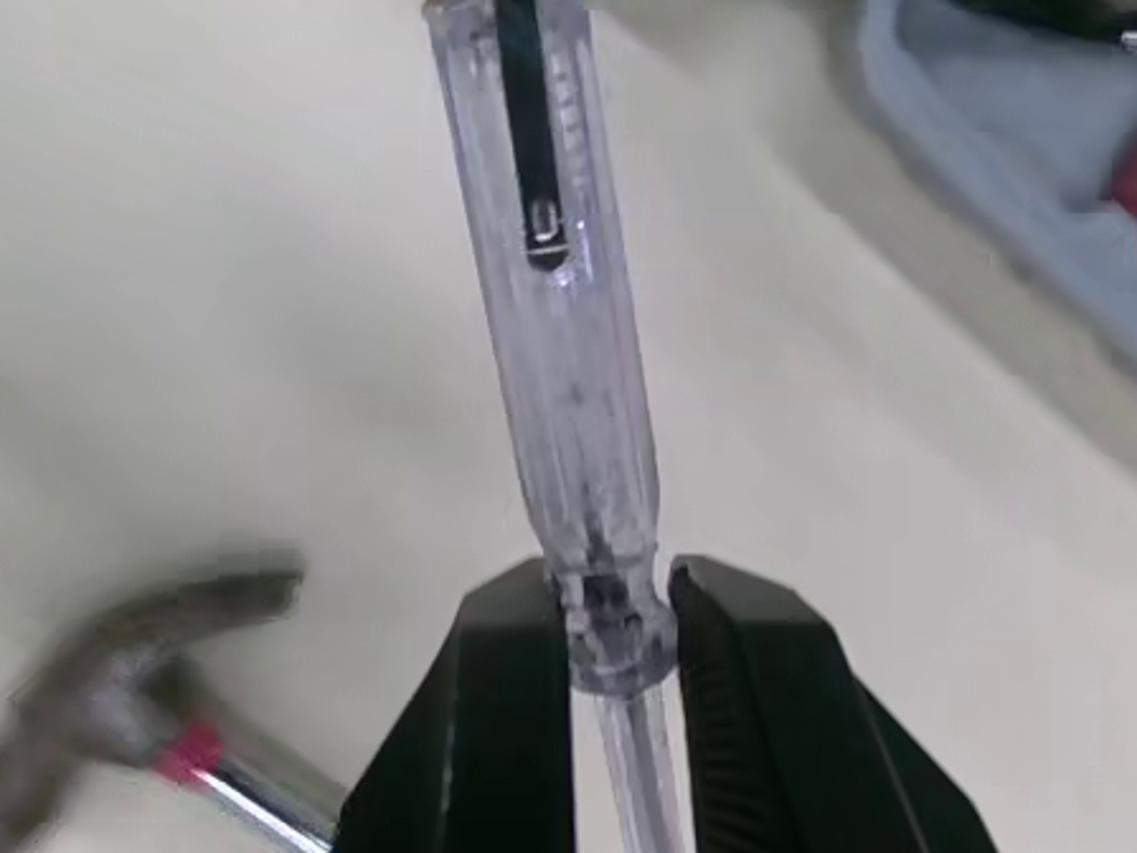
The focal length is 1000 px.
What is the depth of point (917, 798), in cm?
6.6
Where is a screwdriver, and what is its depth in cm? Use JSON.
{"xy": [506, 13], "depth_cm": 7.4}
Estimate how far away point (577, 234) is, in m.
0.081
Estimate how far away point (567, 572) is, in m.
0.095
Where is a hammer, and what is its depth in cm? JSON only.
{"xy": [118, 699], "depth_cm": 15.9}
